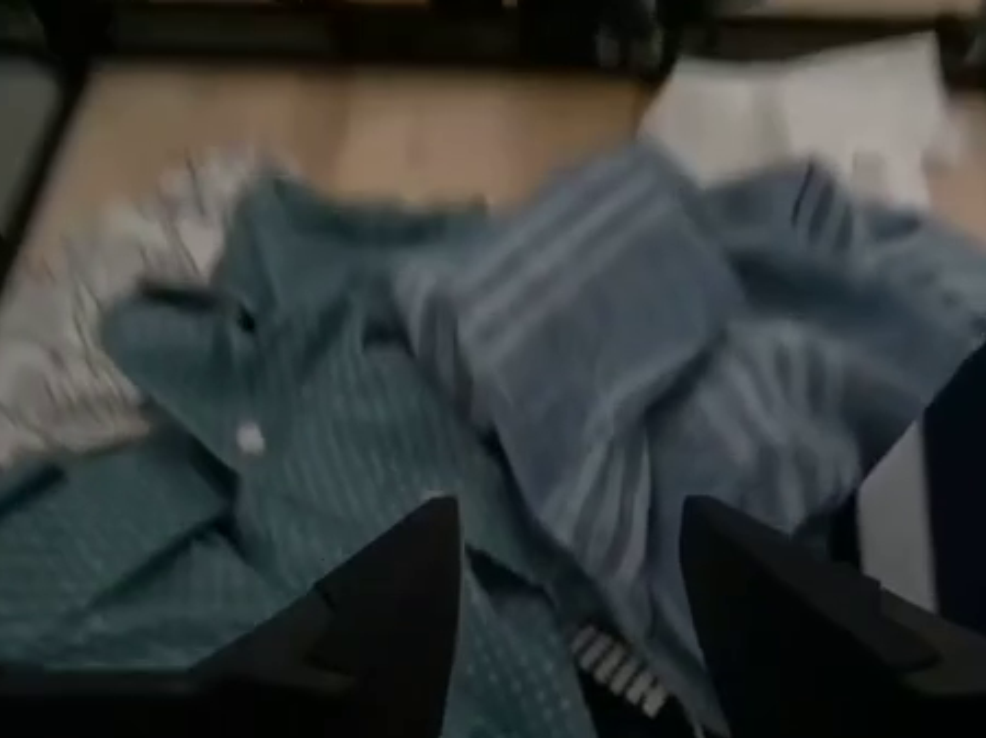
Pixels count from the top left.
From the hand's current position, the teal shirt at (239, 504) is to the left.
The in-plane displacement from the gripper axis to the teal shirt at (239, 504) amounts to 12.6 centimetres left and 9.7 centimetres down.
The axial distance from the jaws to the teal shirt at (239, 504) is 17.6 centimetres.
